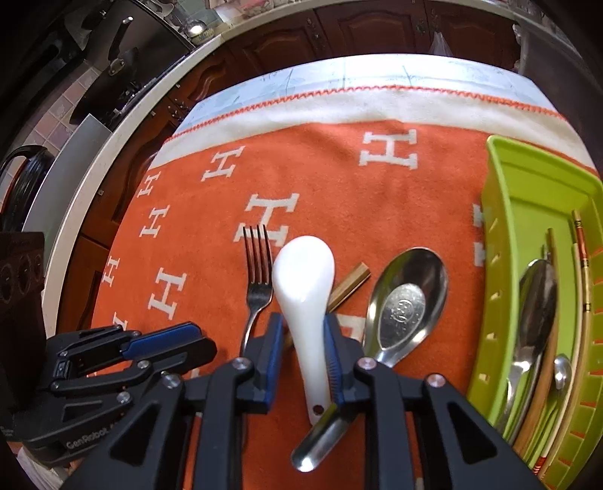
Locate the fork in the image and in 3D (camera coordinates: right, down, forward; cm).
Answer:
(258, 287), at (-3.0, 1.9, 15.6)

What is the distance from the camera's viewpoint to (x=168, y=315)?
18.1 centimetres

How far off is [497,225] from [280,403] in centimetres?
16.2

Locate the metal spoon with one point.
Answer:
[407, 302]

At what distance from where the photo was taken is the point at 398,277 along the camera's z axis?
0.12 m

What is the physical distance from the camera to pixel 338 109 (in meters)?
0.20

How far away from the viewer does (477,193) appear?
4.81 inches

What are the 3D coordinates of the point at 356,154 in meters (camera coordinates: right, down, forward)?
(0.043, -0.084, 0.168)

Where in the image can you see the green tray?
(501,226)

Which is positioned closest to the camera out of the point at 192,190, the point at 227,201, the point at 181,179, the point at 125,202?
the point at 227,201

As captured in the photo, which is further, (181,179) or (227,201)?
(181,179)

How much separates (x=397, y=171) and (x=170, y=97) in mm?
619

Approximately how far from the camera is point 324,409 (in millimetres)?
107

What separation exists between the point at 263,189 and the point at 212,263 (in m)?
0.08

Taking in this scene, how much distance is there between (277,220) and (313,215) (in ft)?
0.09

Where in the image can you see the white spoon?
(305, 271)

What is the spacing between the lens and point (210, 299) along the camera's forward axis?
16.8 cm

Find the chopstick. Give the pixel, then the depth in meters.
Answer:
(351, 283), 0.132 meters

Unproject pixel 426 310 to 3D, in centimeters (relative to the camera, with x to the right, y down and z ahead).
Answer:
(6.6, 2.7, 10.8)

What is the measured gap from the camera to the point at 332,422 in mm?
82

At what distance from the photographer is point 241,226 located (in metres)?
0.18

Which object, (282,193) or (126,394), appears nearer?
(126,394)
